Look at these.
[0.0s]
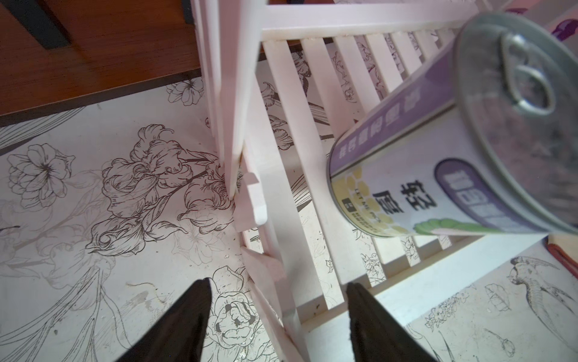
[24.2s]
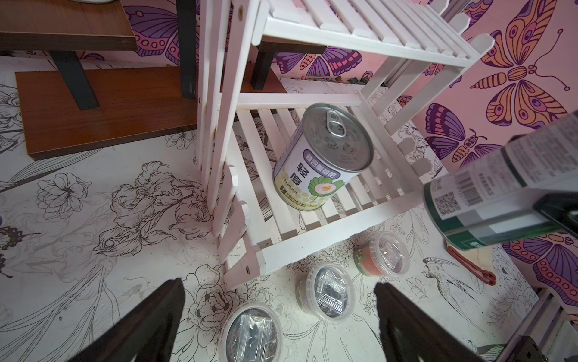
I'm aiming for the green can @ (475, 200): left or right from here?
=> Right.
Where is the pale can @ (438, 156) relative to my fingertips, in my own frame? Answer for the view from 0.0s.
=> 5.2 centimetres right, 6.4 centimetres up, 0.0 centimetres back.
